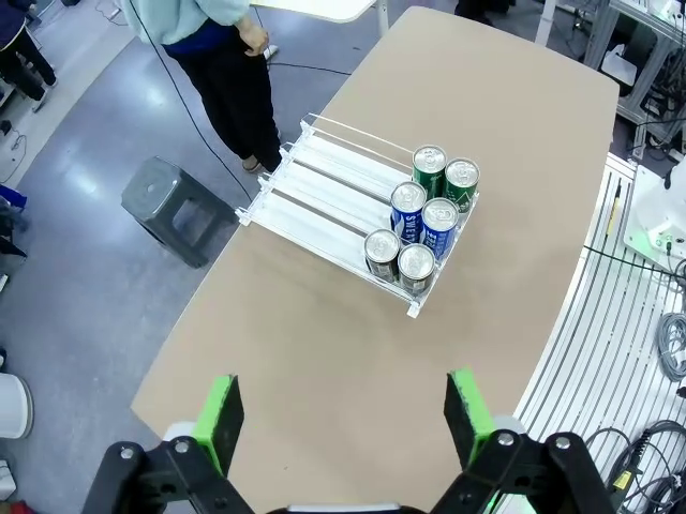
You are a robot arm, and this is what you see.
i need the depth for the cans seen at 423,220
52 cm
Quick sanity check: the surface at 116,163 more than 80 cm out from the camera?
yes
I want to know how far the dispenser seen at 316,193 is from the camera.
72 cm
